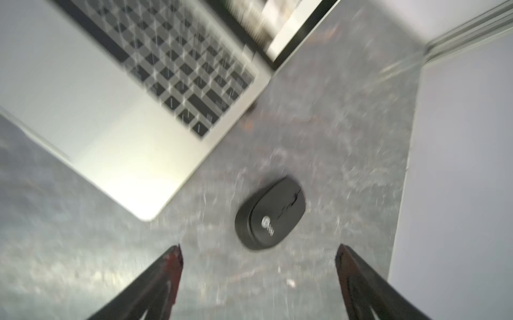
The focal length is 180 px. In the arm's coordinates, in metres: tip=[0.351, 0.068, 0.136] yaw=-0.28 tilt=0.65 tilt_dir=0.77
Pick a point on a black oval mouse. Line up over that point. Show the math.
Black oval mouse: pixel (270, 213)
Going straight down, the gripper lands at: (220, 210)
Offset right in the image ≈ 0.053 m
Offset up in the image ≈ -0.001 m
Image right, in the arm's axes = (cos(yaw), sin(yaw)) = (cos(-0.28), sin(-0.28)) = (0.961, -0.276)
Image up, in the arm's axes = (-sin(yaw), cos(yaw)) = (0.276, 0.961)
Move = offset right × image right + offset up × image up = 0.053 × (0.961, -0.276) + (-0.001) × (0.276, 0.961) = (0.051, -0.016) m
Target = tip + move = (0.351, 0.068) + (0.051, -0.016) = (0.402, 0.052) m
Length of the move = √(0.051² + (-0.016)²) = 0.053 m
Lined up already (within 0.02 m)? 0.053 ≥ 0.02, so no
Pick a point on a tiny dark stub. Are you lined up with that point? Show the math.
Tiny dark stub: pixel (251, 107)
Going straight down, the gripper lands at: (220, 210)
Offset right in the image ≈ 0.035 m
Offset up in the image ≈ 0.120 m
Image right, in the arm's axes = (cos(yaw), sin(yaw)) = (cos(-0.28), sin(-0.28)) = (0.961, -0.276)
Image up, in the arm's axes = (-sin(yaw), cos(yaw)) = (0.276, 0.961)
Move = offset right × image right + offset up × image up = 0.035 × (0.961, -0.276) + 0.120 × (0.276, 0.961) = (0.067, 0.106) m
Target = tip + move = (0.351, 0.068) + (0.067, 0.106) = (0.418, 0.174) m
Length of the move = √(0.067² + 0.106²) = 0.125 m
Lined up (within 0.02 m)? 0.125 ≥ 0.02, so no
